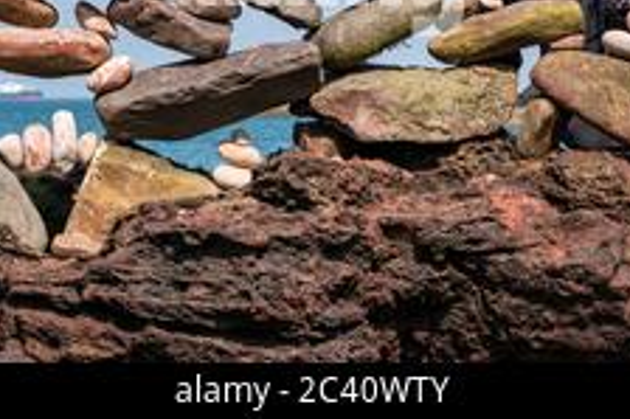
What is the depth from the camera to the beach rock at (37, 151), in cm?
922.7
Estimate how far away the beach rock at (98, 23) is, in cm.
914.8
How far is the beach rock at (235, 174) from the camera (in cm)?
868.8
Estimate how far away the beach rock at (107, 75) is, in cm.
891.4
